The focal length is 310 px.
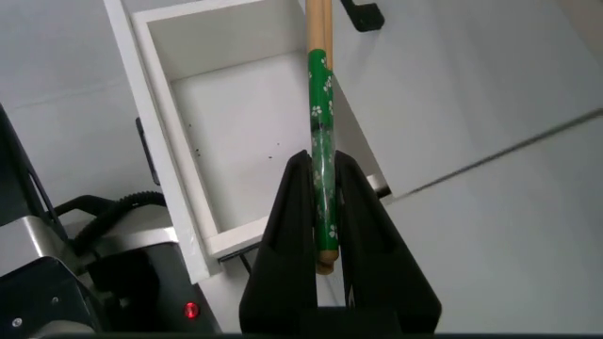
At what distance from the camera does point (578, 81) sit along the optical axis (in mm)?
140

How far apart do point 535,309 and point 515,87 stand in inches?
5.93

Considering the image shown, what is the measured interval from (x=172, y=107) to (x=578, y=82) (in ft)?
1.200

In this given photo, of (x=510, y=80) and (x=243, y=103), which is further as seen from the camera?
(x=243, y=103)

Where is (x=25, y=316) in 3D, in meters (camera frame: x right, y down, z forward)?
(-0.288, 0.155, 0.325)

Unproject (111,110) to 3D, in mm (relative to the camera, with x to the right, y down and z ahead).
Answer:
(-535, -176, 880)

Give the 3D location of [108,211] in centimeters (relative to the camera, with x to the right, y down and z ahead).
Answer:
(-35.6, 7.6, 57.8)

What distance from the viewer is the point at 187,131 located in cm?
50.5

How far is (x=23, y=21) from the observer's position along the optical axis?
0.938 meters

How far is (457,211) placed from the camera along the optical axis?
0.245 m

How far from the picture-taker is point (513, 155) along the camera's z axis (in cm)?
18.3

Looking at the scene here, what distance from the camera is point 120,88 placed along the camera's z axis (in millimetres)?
898

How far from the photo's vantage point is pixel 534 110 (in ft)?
0.535

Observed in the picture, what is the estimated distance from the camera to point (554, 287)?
0.609 ft

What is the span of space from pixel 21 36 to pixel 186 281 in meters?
0.955

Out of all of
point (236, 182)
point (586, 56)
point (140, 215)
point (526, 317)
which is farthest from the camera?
point (140, 215)

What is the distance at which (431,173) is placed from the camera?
10.30 inches

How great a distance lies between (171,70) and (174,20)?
0.101m

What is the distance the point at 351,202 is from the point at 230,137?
1.401 ft

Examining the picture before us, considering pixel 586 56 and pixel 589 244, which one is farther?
pixel 589 244

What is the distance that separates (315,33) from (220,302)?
535mm

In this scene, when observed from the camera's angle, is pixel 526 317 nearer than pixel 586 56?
No

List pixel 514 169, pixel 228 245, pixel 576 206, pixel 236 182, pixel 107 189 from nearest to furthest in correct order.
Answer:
pixel 576 206, pixel 514 169, pixel 228 245, pixel 236 182, pixel 107 189
